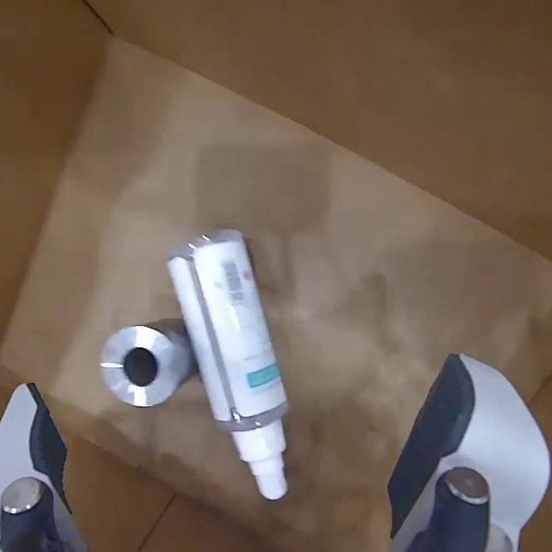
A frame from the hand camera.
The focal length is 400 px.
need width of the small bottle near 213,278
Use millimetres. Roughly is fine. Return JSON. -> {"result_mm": 38}
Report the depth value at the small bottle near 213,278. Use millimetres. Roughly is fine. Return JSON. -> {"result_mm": 191}
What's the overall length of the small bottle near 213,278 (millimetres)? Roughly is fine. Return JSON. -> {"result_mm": 144}
